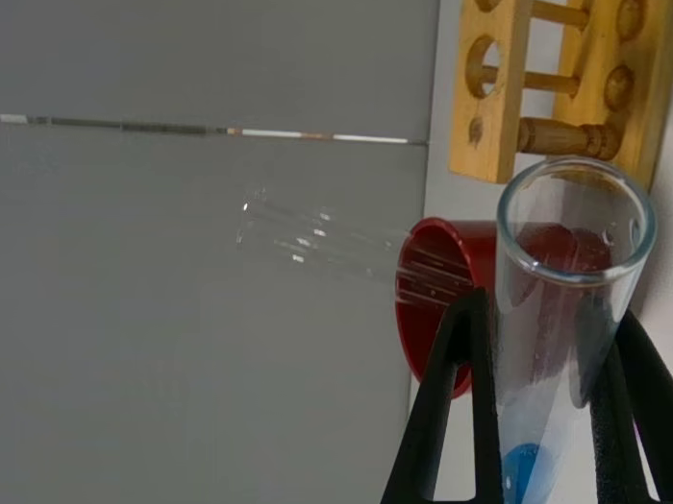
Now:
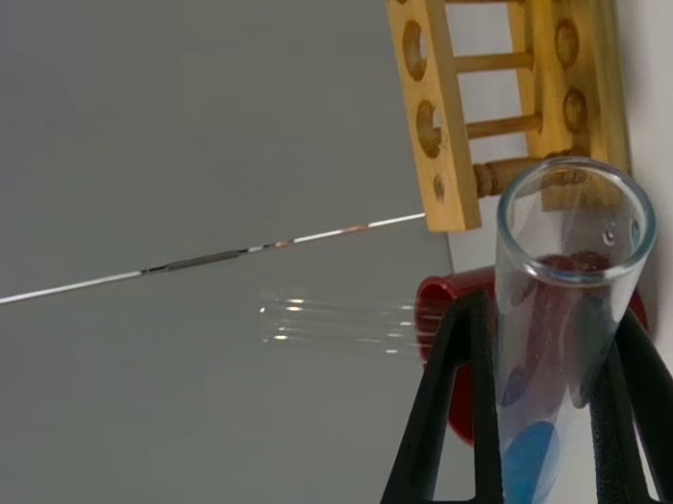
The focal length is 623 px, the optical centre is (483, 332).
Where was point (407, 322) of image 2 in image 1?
[363, 248]
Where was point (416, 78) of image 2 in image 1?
[483, 8]
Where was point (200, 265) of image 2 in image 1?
[158, 134]
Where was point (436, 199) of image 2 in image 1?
[468, 142]
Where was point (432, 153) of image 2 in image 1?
[476, 92]
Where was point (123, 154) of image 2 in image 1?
out of view
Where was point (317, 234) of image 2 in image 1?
[293, 133]
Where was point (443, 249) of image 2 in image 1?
[417, 182]
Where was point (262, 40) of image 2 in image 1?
out of view
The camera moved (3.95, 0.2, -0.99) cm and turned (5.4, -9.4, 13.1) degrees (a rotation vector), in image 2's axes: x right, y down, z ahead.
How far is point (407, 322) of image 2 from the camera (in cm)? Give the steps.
Match in image 1: (363, 248)
Lens distortion: small
Corrected for the turn = (363, 248) rotated by (-5.4, 9.4, -13.1) degrees = (457, 325)
Shift in x = 457 − 407 = 50 px
Pixels from centre = 457 − 483 = -26 px
Depth = (focal length × move right − pixels from centre × move ahead) ÷ shift = (623 × 3.95 − (-26) × (-0.99)) ÷ 50 = (2460.85 − 25.74) ÷ 50 = 2435.11 ÷ 50 = 48.7 cm
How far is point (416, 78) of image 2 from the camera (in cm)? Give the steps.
Match in image 1: (483, 8)
Lens distortion: small
Corrected for the turn = (483, 8) rotated by (-5.4, 9.4, -13.1) degrees = (518, 74)
Shift in x = 518 − 416 = 102 px
Pixels from centre = 518 − 483 = 35 px
Depth = (focal length × move right − pixels from centre × move ahead) ÷ shift = (623 × 3.95 − 35 × (-0.99)) ÷ 102 = (2460.85 − (-34.65)) ÷ 102 = 2495.5 ÷ 102 = 24.5 cm
